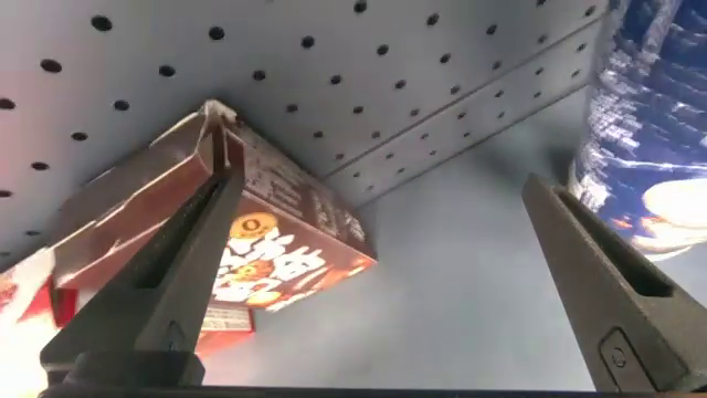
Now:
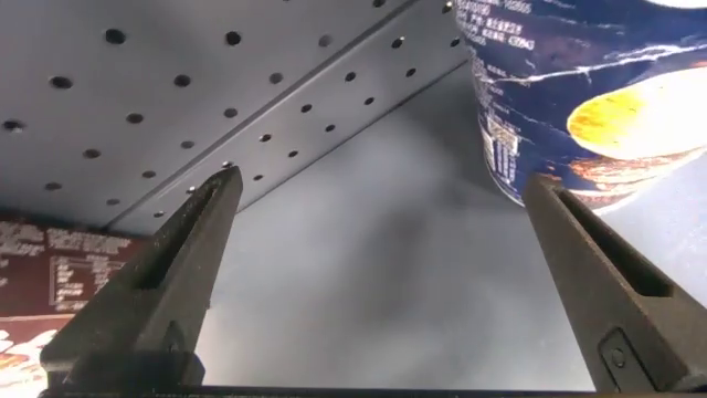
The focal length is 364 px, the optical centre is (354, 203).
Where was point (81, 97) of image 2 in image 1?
[384, 63]
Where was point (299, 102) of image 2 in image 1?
[497, 88]
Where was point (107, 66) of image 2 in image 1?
[413, 42]
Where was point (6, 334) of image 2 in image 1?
[291, 239]
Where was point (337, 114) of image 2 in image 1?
[512, 103]
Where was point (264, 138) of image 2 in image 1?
[456, 117]
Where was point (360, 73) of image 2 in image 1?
[545, 69]
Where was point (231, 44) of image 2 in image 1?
[487, 35]
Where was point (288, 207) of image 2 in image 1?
[450, 180]
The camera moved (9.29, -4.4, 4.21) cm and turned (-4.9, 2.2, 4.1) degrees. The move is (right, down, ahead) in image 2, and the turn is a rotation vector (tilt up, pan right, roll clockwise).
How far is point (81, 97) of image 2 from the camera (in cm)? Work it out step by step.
Same point in image 1: (384, 63)
Lens distortion: small
Corrected for the turn = (384, 63) rotated by (4.9, -2.2, -4.1) degrees = (359, 25)
Disparity in x = 359 − 81 = 278 px
Pixels from centre = 359 − 354 = 5 px
Depth = (focal length × move right − pixels from centre × move ahead) ÷ disparity = (364 × 9.29 − 5 × 4.21) ÷ 278 = (3381.56 − 21.05) ÷ 278 = 3360.51 ÷ 278 = 12.1 cm
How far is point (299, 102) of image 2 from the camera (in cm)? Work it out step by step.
Same point in image 1: (497, 88)
Lens distortion: small
Corrected for the turn = (497, 88) rotated by (4.9, -2.2, -4.1) degrees = (476, 45)
Disparity in x = 476 − 299 = 177 px
Pixels from centre = 476 − 354 = 122 px
Depth = (focal length × move right − pixels from centre × move ahead) ÷ disparity = (364 × 9.29 − 122 × 4.21) ÷ 177 = (3381.56 − 513.62) ÷ 177 = 2867.94 ÷ 177 = 16.2 cm
